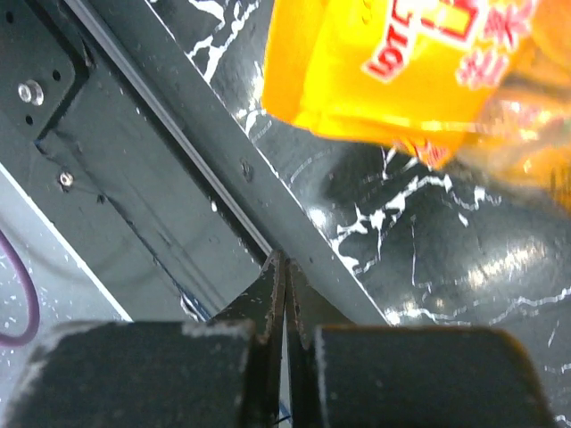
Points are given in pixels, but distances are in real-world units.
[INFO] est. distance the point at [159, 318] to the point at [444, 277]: 0.190 metres
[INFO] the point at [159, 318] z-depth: 0.247 metres
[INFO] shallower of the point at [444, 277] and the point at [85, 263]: the point at [444, 277]
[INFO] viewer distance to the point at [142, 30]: 0.187 metres
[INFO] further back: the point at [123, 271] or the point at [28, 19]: the point at [123, 271]
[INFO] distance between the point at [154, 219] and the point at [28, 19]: 0.131 metres
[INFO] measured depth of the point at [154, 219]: 0.222 metres
